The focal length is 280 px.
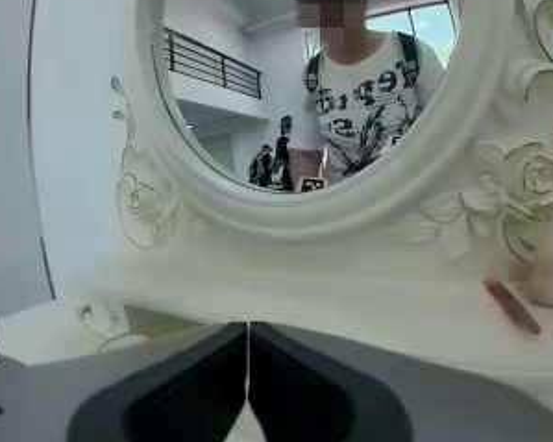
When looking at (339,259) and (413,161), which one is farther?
(339,259)

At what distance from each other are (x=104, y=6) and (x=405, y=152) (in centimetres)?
64.1

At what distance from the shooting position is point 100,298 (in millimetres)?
344

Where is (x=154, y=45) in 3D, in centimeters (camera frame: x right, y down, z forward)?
(-20.0, -28.9, 37.9)

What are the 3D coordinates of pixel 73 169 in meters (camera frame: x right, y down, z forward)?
(-0.517, -0.121, 0.596)

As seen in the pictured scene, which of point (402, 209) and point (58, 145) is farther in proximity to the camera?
point (58, 145)

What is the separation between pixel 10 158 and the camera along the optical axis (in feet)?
2.294

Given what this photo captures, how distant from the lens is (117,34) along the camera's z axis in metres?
0.409

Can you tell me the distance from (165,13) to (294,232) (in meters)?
0.422

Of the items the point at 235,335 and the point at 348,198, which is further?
the point at 348,198

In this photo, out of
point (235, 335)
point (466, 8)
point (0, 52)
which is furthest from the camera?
point (0, 52)

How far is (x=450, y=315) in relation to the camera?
0.760 ft

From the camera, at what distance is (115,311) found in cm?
33.8

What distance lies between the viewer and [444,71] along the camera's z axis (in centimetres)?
22.5

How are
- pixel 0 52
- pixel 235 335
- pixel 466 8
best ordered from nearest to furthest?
pixel 235 335 → pixel 466 8 → pixel 0 52

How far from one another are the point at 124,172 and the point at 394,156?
1.397 feet

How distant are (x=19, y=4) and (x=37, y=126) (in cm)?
52.8

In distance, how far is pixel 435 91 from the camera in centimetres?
23.3

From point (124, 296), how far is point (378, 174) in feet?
1.073

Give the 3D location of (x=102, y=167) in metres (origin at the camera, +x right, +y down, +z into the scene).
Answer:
(-0.367, -0.107, 0.517)

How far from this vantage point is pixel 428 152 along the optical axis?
0.770ft

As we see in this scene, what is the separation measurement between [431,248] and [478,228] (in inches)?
1.86

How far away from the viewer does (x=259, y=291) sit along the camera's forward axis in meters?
0.328
